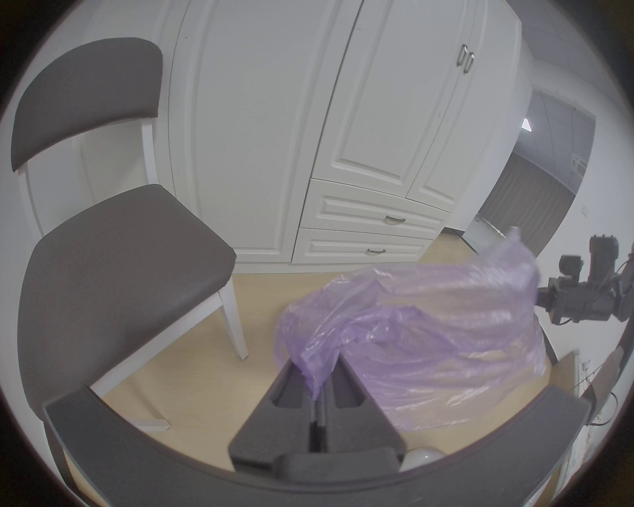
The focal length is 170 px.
How much distance separates the camera from the spot at (x=273, y=370)? (in mm) Answer in JSON.
Answer: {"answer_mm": 463}
How much distance separates the camera from the spot at (x=334, y=162)? (in mm) Answer in JSON.
Answer: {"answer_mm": 468}
How much distance separates the camera from the spot at (x=438, y=151)? (in mm) Answer in JSON.
Answer: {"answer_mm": 496}
